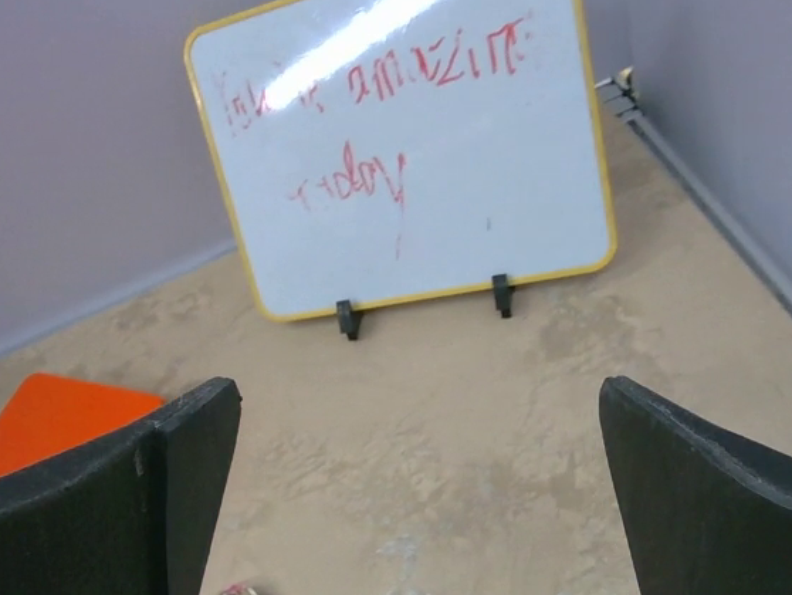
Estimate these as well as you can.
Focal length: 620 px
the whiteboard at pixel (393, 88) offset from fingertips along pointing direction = 40 cm
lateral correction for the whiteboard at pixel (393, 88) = left
